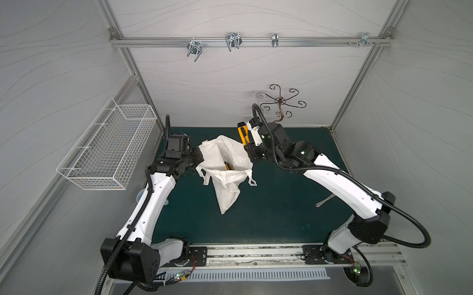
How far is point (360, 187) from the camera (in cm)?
43.5
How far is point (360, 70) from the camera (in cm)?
95.7
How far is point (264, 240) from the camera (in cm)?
79.3
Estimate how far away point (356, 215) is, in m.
0.451
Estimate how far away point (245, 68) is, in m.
0.955
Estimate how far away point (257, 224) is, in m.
0.845
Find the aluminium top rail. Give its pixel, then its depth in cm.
(114, 42), 79.0 cm
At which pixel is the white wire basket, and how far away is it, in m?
(106, 156), 0.696 m
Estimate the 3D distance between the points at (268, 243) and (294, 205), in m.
0.220
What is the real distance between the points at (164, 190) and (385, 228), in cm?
53.3
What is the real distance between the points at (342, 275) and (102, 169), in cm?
100.5
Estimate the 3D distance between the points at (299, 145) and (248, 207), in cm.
52.0
